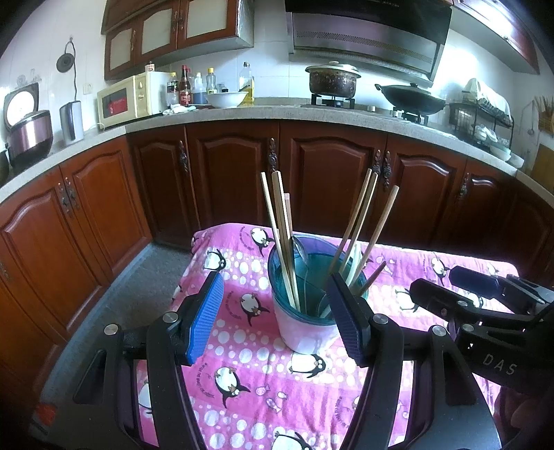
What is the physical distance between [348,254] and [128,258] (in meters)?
1.200

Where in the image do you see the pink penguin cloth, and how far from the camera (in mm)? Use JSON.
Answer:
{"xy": [249, 380], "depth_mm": 230}

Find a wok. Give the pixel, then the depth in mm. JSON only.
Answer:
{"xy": [412, 98], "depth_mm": 671}

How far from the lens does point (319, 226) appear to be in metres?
0.915

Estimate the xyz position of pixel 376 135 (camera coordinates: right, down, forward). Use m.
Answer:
(0.369, -0.326, 0.654)

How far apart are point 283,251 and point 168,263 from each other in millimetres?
1089

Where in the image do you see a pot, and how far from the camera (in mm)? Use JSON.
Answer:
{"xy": [331, 81], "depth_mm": 715}

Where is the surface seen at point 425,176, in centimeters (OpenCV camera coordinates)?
(60.3, -20.0, 67.9)

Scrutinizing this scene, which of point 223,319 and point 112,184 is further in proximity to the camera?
point 112,184

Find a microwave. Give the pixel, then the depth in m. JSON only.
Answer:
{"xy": [124, 98], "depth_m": 0.876}

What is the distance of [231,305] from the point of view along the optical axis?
0.334 m

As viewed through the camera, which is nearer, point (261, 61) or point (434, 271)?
point (434, 271)

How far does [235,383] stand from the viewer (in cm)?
22.4

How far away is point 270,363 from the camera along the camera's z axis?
25.4cm

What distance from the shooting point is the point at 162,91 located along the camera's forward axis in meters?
0.969

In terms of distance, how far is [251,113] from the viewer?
693mm

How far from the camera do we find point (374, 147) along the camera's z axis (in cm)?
68.1

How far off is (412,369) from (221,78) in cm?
155.8

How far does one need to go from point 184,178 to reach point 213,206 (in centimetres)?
19.1

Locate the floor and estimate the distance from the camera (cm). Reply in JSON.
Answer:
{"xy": [132, 298], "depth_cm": 89.2}

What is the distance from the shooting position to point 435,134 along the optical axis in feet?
1.862

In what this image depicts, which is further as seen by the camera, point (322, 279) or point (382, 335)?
point (322, 279)
